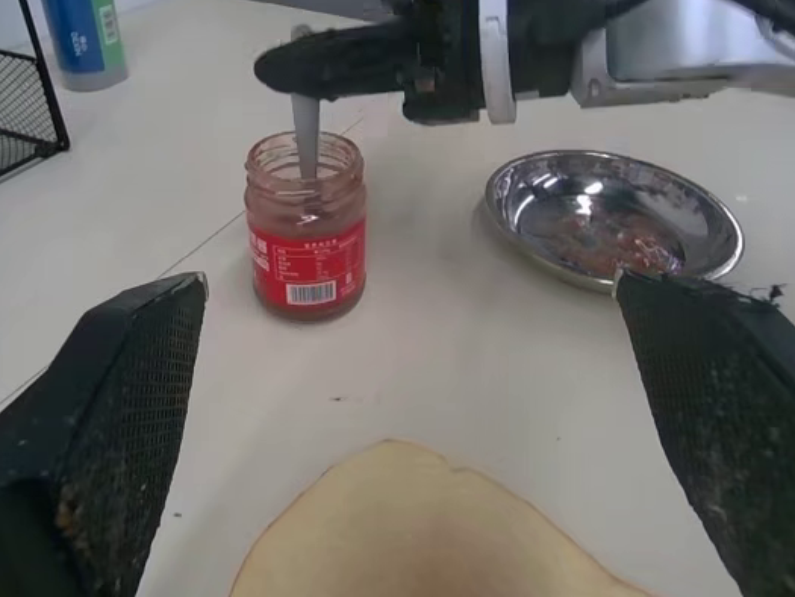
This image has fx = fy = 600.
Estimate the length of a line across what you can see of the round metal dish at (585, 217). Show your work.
Real size ≈ 13.8 cm
Edge pixels: (484, 192), (741, 256)
Size in the image = √((741 - 484)² + (256 - 192)²) = 265 px
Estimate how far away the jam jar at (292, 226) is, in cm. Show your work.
Real size ≈ 5.5 cm
Edge pixels: (249, 226), (365, 226)
Size in the image = 365 - 249 = 116 px
Depth = focal length · real size / size in the image = 600 · 5.5 / 116 = 28.4 cm
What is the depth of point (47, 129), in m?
0.45
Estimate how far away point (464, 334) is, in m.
0.29
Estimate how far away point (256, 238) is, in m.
0.28
